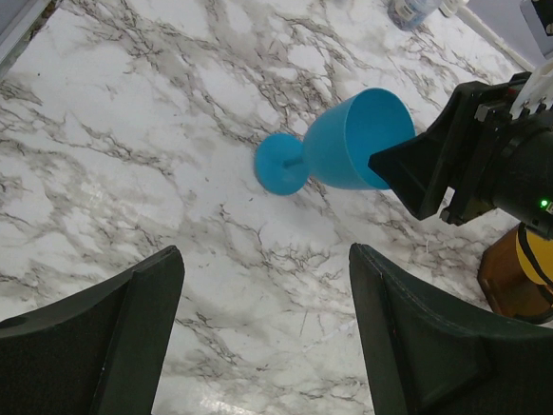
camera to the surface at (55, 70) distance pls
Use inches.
15.0 in
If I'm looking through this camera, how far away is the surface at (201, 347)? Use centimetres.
39.1 cm
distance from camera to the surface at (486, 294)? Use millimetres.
543 mm
